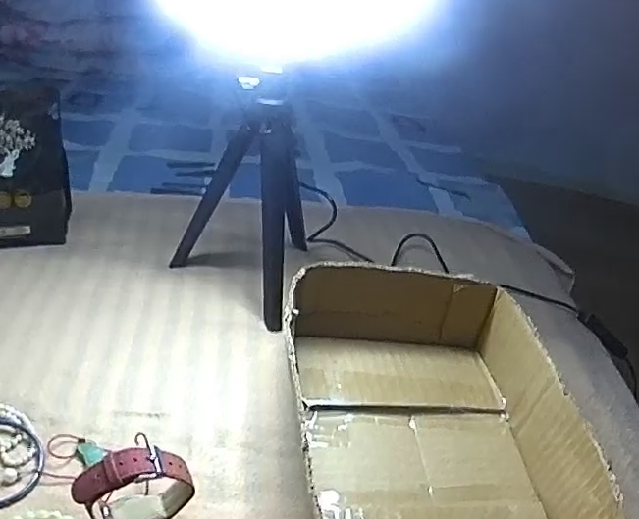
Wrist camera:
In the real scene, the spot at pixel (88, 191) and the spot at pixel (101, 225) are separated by 4.6 inches, point to point.
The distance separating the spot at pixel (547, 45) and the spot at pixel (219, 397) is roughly 67.2 inches.
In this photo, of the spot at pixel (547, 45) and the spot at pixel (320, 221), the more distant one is the spot at pixel (547, 45).
